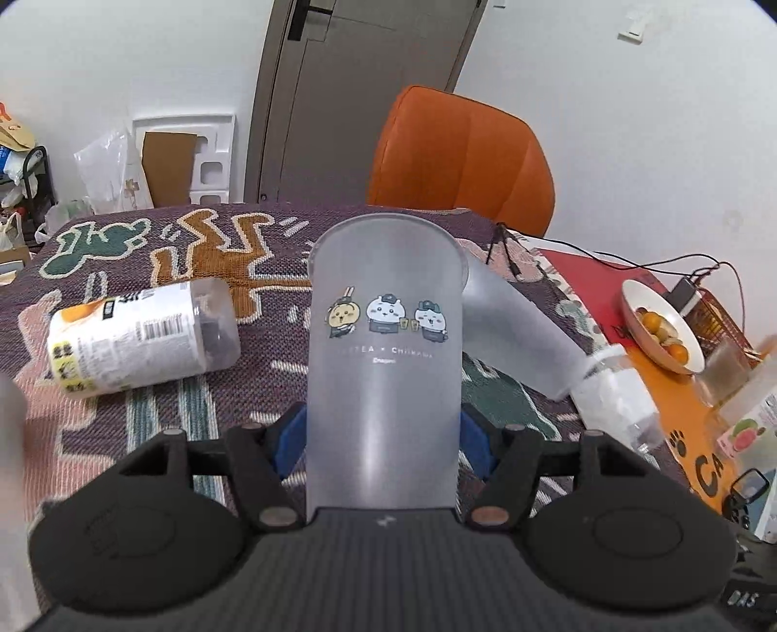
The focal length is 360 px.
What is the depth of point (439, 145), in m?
0.674
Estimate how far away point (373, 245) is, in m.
0.134
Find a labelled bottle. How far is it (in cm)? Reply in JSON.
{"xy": [127, 341], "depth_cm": 17.4}
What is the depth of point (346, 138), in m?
1.510
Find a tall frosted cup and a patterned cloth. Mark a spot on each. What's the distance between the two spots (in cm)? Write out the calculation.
Tall frosted cup: at (387, 275), depth ≈ 12.9 cm
Patterned cloth: at (257, 249), depth ≈ 35.1 cm
Gap across the image ≈ 14.5 cm
Depth gap = 35.1 - 12.9 = 22.2 cm
Distance = √(gap across the image² + depth gap²) = √(14.5² + 22.2²) = 26.5 cm
